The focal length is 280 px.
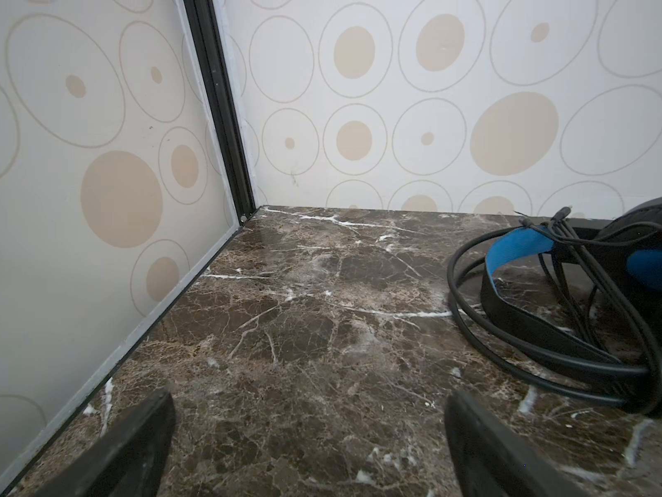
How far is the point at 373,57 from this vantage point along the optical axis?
39.6 centimetres

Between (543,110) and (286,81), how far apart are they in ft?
1.186

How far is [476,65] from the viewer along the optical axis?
0.382 metres

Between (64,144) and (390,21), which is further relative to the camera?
(390,21)

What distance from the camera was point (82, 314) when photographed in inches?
10.50

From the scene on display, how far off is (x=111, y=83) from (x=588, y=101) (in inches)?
22.58

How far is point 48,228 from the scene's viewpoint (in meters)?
0.234

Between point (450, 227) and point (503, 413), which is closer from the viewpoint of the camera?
point (503, 413)

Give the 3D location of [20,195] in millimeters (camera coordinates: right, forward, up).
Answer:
(-262, 213, 42)

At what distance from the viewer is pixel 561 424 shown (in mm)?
199

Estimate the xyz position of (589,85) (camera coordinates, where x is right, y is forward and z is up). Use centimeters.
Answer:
(32.0, 37.3, 19.0)

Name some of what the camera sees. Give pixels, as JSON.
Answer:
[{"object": "black cable", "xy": [450, 280]}]

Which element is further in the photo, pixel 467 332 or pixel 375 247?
pixel 375 247

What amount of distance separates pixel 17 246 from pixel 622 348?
1.656ft

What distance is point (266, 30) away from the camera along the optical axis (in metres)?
0.401

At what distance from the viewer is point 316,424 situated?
0.661ft

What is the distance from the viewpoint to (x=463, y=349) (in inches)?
9.77

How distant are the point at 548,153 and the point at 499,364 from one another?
1.088 feet
